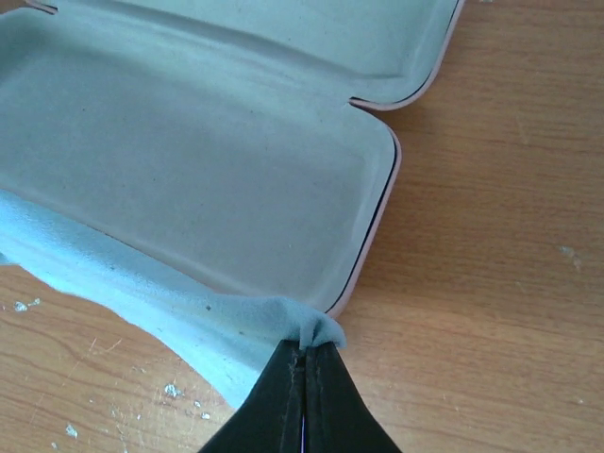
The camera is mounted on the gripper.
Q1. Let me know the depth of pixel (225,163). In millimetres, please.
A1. about 131mm

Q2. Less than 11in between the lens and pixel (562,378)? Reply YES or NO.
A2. YES

